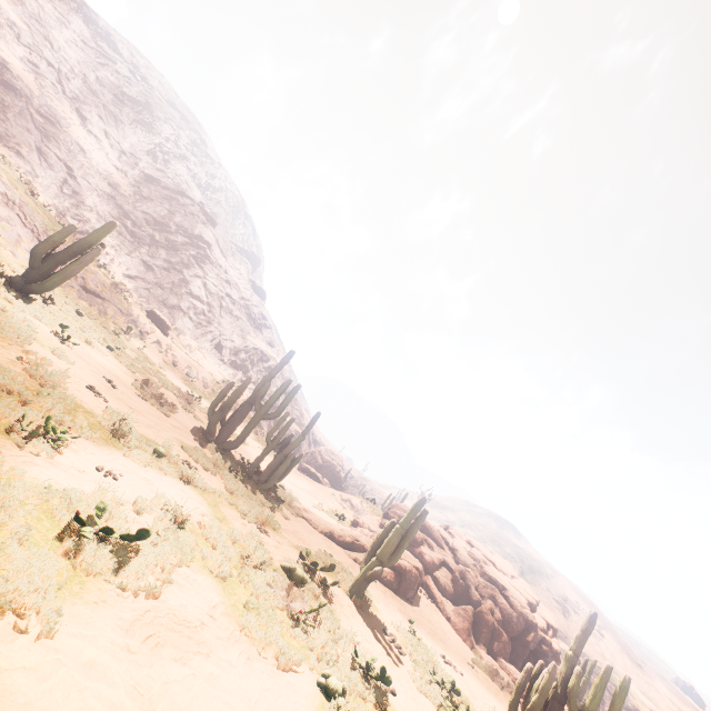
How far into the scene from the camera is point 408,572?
1605cm

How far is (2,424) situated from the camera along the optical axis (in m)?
5.21

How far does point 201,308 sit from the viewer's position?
4541 centimetres

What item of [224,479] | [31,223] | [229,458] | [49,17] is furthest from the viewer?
[49,17]

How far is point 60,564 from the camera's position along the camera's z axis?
370 cm

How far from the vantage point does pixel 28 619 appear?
2.81 metres

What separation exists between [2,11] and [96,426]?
65.0m

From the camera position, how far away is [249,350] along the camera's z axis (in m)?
48.3

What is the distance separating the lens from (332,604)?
28.1ft

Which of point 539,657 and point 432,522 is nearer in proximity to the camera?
point 539,657

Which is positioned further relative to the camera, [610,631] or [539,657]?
[610,631]

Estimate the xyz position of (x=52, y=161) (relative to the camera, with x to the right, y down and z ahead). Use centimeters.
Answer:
(-3071, -1967, 3606)

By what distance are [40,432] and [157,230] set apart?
49129mm

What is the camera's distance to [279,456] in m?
14.6

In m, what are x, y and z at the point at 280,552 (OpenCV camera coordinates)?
(-1.85, 4.86, 8.76)

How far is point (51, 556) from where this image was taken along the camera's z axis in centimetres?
372

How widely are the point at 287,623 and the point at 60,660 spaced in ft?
13.3

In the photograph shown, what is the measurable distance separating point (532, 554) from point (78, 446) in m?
89.6

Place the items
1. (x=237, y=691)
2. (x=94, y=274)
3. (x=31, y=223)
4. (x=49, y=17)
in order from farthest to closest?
(x=49, y=17) > (x=94, y=274) > (x=31, y=223) > (x=237, y=691)

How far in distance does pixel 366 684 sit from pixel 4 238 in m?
22.2

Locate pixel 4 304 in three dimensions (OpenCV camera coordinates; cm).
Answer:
(-900, -130, 913)

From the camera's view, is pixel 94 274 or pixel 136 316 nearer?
pixel 94 274

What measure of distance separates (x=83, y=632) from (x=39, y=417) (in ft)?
13.8
